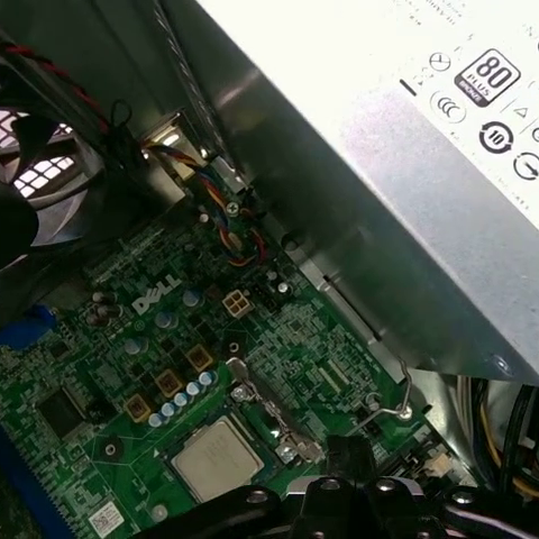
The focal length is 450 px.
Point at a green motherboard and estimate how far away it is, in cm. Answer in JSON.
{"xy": [128, 414], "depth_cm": 21.4}
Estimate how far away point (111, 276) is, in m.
0.226
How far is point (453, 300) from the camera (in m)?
0.090
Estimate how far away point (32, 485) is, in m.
0.203
